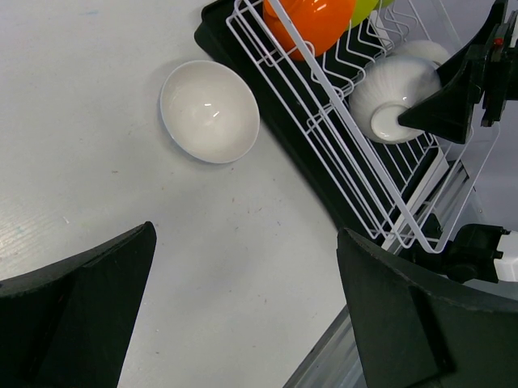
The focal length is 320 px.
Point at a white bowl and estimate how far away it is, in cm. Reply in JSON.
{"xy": [209, 109], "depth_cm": 39.7}
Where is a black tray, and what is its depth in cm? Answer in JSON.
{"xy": [214, 36], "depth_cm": 38.1}
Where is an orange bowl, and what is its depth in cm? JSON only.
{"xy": [320, 20], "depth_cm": 33.9}
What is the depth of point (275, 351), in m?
0.428
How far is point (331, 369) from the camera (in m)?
0.473
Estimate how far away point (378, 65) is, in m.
0.408
